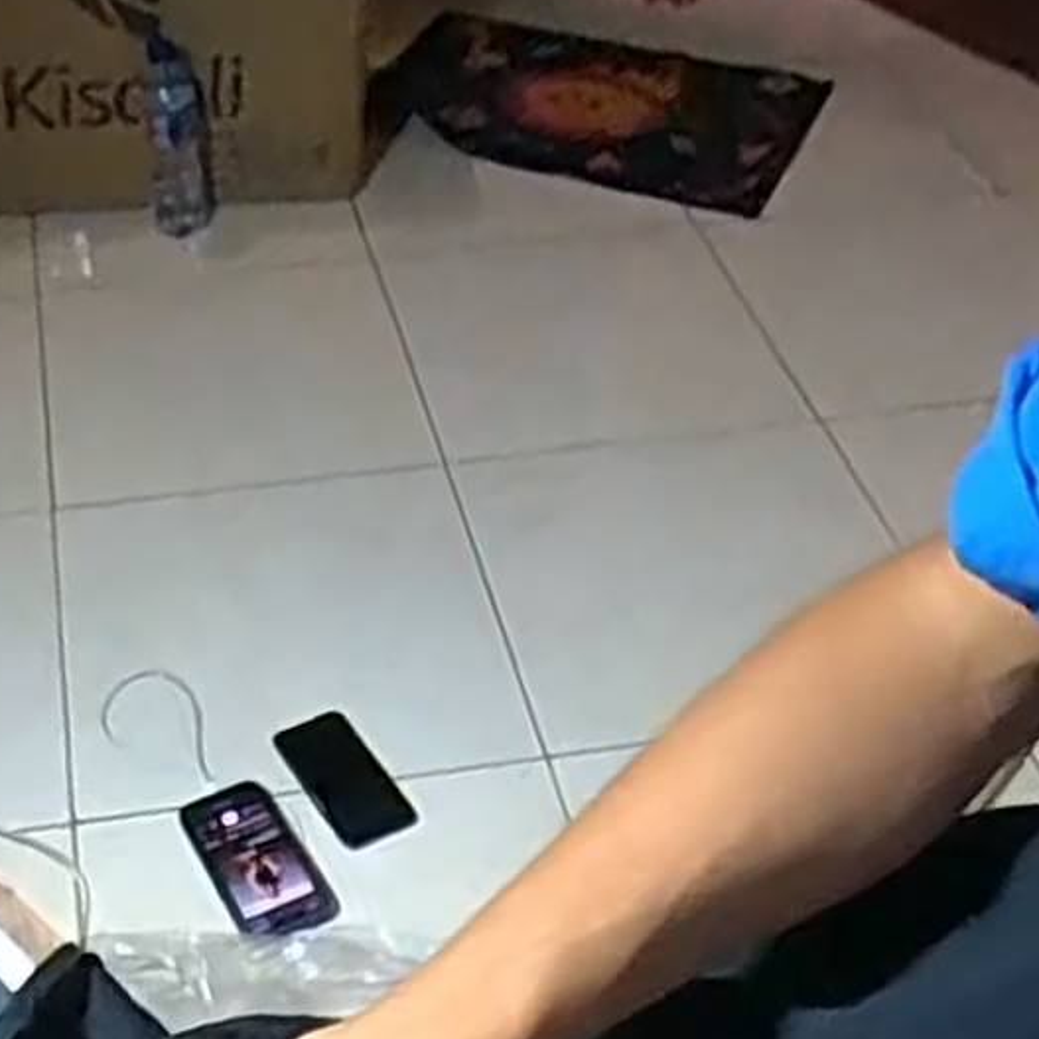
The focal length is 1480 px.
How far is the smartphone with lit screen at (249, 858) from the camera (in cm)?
117.2
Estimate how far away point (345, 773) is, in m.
1.233
